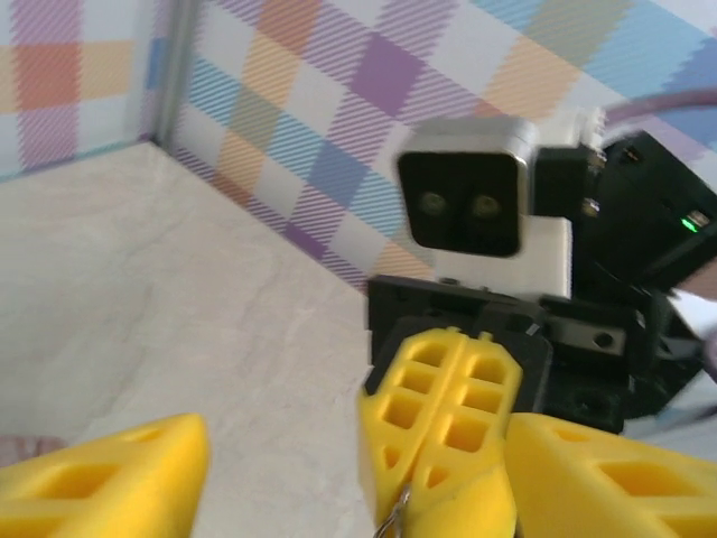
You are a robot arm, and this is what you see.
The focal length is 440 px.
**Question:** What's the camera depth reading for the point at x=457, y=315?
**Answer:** 16.6 centimetres

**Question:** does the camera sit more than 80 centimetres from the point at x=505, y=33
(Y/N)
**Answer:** N

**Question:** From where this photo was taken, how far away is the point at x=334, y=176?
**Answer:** 74.0 centimetres

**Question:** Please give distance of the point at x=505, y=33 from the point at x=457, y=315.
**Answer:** 52.7 centimetres

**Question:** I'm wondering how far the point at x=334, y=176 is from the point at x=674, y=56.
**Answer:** 47.7 centimetres

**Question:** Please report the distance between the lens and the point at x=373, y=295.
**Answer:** 18.4 centimetres

